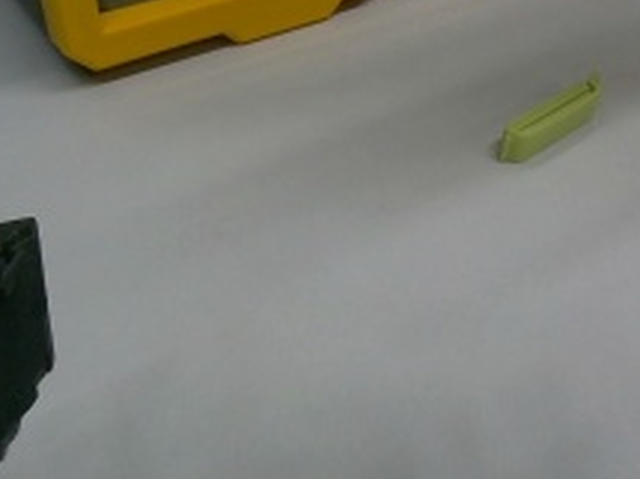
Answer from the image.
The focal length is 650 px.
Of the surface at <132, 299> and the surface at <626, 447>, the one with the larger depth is the surface at <132, 299>.
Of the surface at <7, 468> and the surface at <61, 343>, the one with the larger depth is the surface at <61, 343>.
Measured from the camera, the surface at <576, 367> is 18 centimeters away.
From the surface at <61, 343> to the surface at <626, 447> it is 15 centimeters.
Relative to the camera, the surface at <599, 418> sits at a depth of 17 centimeters.
